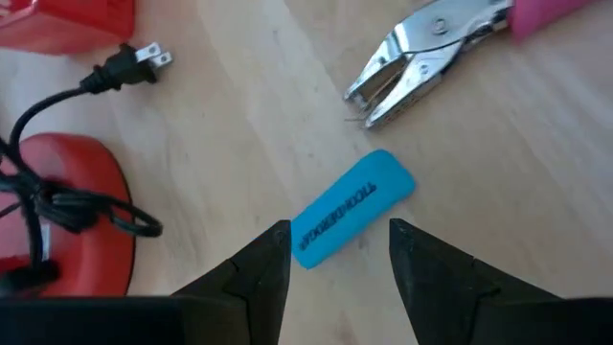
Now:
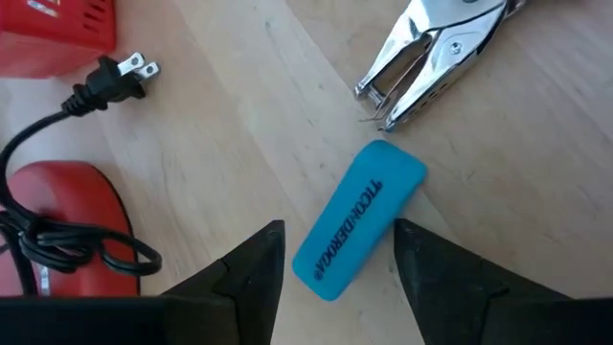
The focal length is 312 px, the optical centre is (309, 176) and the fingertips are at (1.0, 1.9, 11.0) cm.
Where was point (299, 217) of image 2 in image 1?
[288, 199]
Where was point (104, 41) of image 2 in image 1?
[122, 29]
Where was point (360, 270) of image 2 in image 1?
[342, 248]
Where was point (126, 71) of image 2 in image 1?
[143, 58]
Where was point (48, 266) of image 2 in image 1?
[56, 226]
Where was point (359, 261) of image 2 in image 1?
[342, 240]
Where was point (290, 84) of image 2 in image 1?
[290, 85]
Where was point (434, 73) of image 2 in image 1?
[407, 87]
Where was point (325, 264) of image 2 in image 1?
[310, 238]
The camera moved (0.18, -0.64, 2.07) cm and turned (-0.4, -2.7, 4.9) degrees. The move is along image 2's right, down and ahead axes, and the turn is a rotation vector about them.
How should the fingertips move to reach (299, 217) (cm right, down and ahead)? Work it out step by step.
Match in image 1: (288, 199)
Lens distortion: small
Corrected for the turn = (288, 199) rotated by (0.4, 2.7, -4.9) degrees = (305, 198)
Parallax in y = 198 - 217 = -19 px
Pixels from centre = 198 - 176 = 22 px
Depth = (focal length * move down - pixels from centre * move ahead) / parallax = (312 * (-0.64) - 22 * 2.07) / (-19) = (-199.68 - 45.54) / (-19) = -245.22 / (-19) = 12.9 cm
Right of the camera = (x - centre x) * depth / focal length = (299 - 309) * 12.9 / 312 = -0.4 cm
Down from the camera = (y - centre y) * depth / focal length = (217 - 176) * 12.9 / 312 = 1.7 cm
From the fingertips = (right, down, depth) - fingertips = (-0.4, 1.7, 12.9) - (1.0, 1.9, 11.0) = (-1.4, -0.2, 1.9) cm
Between the fingers? no
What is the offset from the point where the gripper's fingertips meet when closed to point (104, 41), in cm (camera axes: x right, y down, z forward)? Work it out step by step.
Match in image 1: (122, 29)
Lens distortion: small
Corrected for the turn = (122, 29) rotated by (0.4, 2.7, -4.9) degrees = (129, 46)
Parallax in x = 129 - 104 = 25 px
Pixels from centre = 129 - 309 = -180 px
Depth = (focal length * move right - pixels from centre * move ahead) / parallax = (312 * 0.18 - (-180) * 2.07) / 25 = (56.16 - (-372.6)) / 25 = 428.76 / 25 = 17.2 cm
Right of the camera = (x - centre x) * depth / focal length = (104 - 309) * 17.2 / 312 = -11.3 cm
Down from the camera = (y - centre y) * depth / focal length = (41 - 176) * 17.2 / 312 = -7.4 cm
From the fingertips = (right, down, depth) - fingertips = (-11.3, -7.4, 17.2) - (1.0, 1.9, 11.0) = (-12.3, -9.3, 6.2) cm
Between the fingers? no
